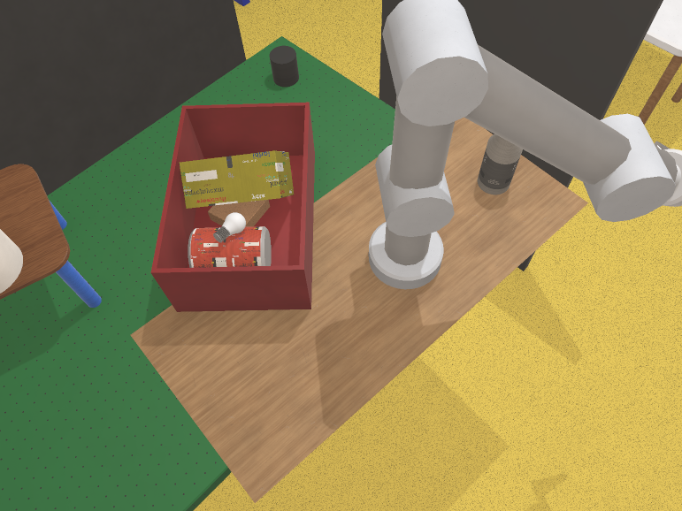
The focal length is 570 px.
1. Is the bottle seen at <498, 165> more distant from the camera than 400 millimetres?
Yep.
2. Can you tell how far the can seen at <230, 249> is from the camera? A rough figure will do. Use a full sentence.
Looking through the camera, the can seen at <230, 249> is about 806 millimetres away.
3. camera distance: the box seen at <236, 179> less than the point at <663, 457>?
Yep.
4. Can you tell me whether the point at <295, 221> or the point at <222, 278> is closer to the camera? Use a full sentence.
Between the point at <295, 221> and the point at <222, 278>, the one closer to the camera is the point at <222, 278>.
5. What's the camera-distance offset of the point at <367, 179> beyond the bulb seen at <230, 226>? A rough figure will do. Use a full sentence.
From the viewpoint, the point at <367, 179> is farther than the bulb seen at <230, 226> by approximately 158 millimetres.
